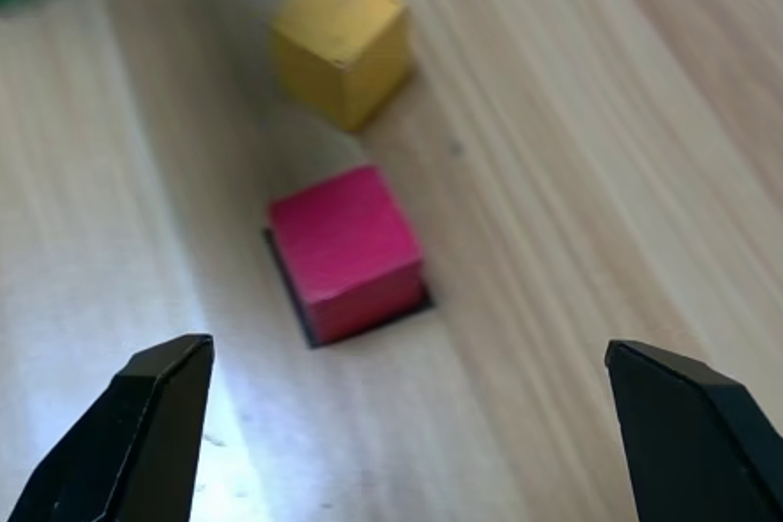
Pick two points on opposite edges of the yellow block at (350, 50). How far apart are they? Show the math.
Physical span: about 5.6 cm
Edge pixels: (282, 6), (401, 82)
Span in pixels = sqrt((401 - 282)^2 + (82 - 6)^2) = 141 px
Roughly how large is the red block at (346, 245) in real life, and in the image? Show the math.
Physical span: about 5.2 cm
Edge pixels: (320, 184), (378, 321)
Span in pixels = sqrt((378 - 320)^2 + (321 - 184)^2) = 149 px
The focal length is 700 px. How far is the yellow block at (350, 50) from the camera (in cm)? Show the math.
Depth = focal length * physical span / span in pixels = 700 * 5.6 / 141 = 27.8 cm
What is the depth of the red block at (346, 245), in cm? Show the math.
Depth = focal length * physical span / span in pixels = 700 * 5.2 / 149 = 24.4 cm
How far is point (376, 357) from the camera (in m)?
0.250
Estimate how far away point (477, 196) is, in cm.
27.2
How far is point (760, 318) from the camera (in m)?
0.247
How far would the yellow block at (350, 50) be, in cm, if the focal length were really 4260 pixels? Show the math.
Depth = focal length * physical span / span in pixels = 4260 * 5.6 / 141 = 169.2 cm
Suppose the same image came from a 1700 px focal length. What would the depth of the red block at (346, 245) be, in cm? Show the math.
Depth = focal length * physical span / span in pixels = 1700 * 5.2 / 149 = 59.3 cm
